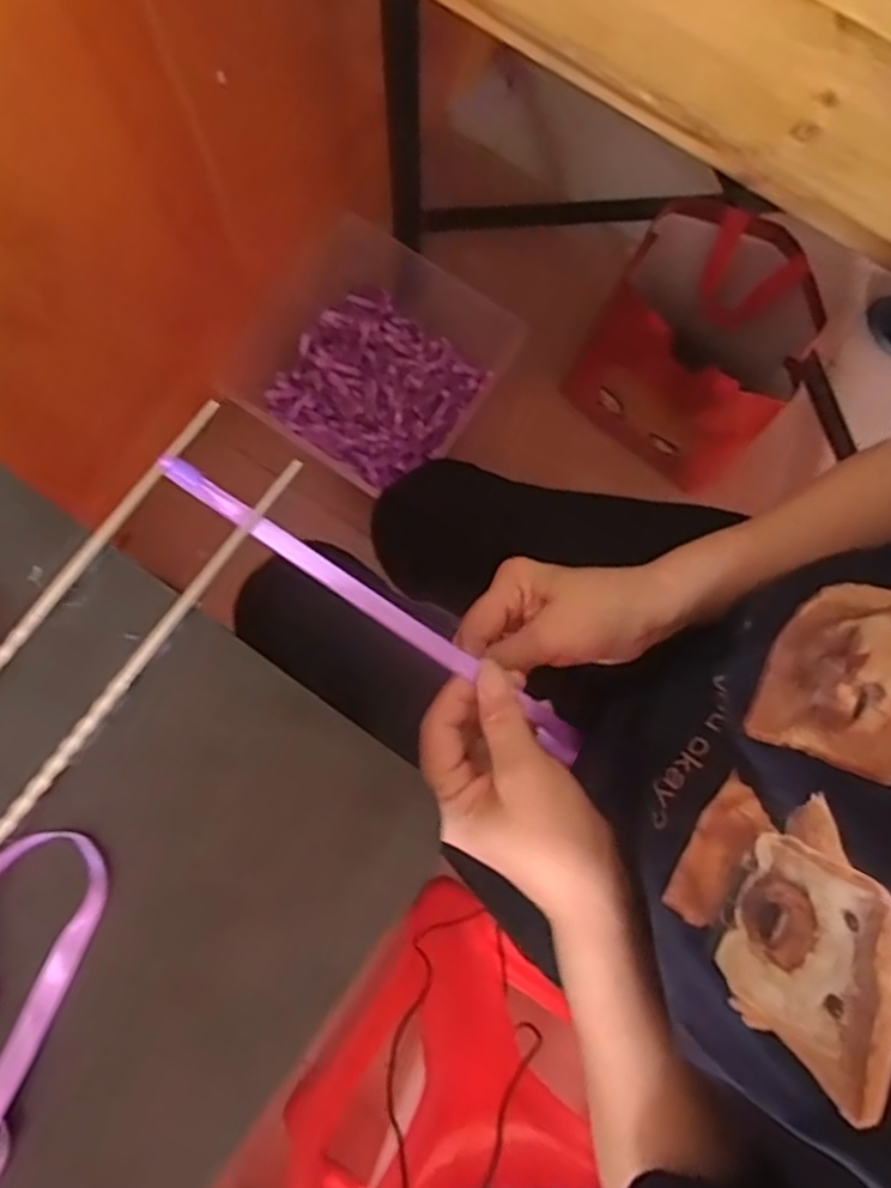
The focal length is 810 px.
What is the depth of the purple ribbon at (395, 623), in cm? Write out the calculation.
Edges: (165, 455), (578, 749)
Actual size ≈ 24.7 cm
Size in pixels = √((578 − 165)² + (749 − 455)²) = 507 px
Distance from the camera = focal length × actual size ÷ size in pixels = 810 × 24.7 ÷ 507 = 39.5 cm
